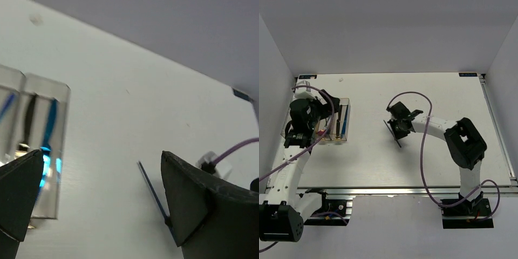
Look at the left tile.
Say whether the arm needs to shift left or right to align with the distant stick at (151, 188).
That's right.
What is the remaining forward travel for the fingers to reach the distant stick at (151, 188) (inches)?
4.6 in forward.
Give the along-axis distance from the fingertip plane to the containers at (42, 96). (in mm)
About 231 mm along the axis.
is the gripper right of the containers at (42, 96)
yes
